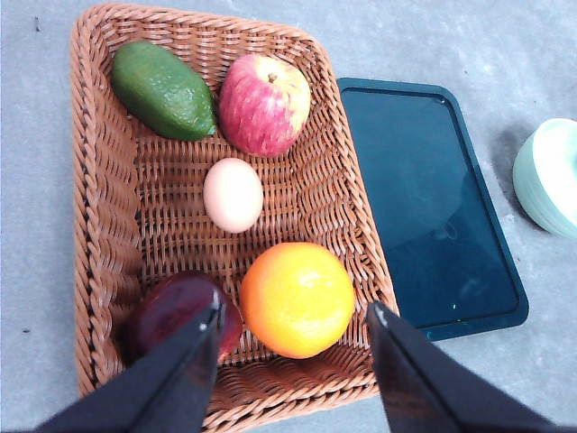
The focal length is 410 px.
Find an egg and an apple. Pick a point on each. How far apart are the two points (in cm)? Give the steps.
Egg: at (233, 194), depth: about 29.3 cm
Apple: at (263, 105), depth: about 29.5 cm
Gap in the image plane: about 6.8 cm
Depth gap = 29.5 - 29.3 = 0.2 cm
Straight-line distance = sqrt(gap in the image plane^2 + depth gap^2) = sqrt(6.8^2 + 0.2^2) = 6.8 cm
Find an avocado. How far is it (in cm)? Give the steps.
Pixel: (163, 90)
Opposite edges: (142, 121), (186, 64)
Size in pixels = sqrt((186 - 142)^2 + (121 - 64)^2) = 72 px
Physical size: about 5.4 cm
Depth = focal length * physical size / size in pixels = 410 * 5.4 / 72 = 30.8 cm
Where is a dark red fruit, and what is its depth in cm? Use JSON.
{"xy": [176, 308], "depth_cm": 23.1}
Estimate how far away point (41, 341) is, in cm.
26.4
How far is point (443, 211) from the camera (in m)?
0.414
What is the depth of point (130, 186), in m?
0.299
